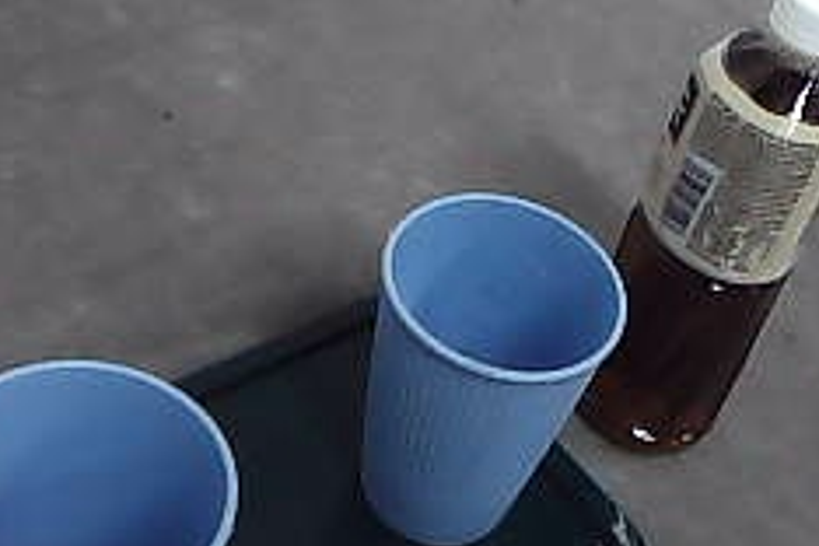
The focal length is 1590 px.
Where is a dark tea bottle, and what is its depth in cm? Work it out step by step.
Pixel: (764, 124)
Edges: (647, 170), (798, 244)
Size in the image = sqrt((798 - 647)**2 + (244 - 170)**2) = 168 px
Actual size ~ 6.2 cm
Depth = focal length * actual size / size in the image = 1590 * 6.2 / 168 = 58.7 cm
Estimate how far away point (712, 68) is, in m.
0.56
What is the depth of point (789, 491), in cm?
64.9
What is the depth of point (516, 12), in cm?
86.9
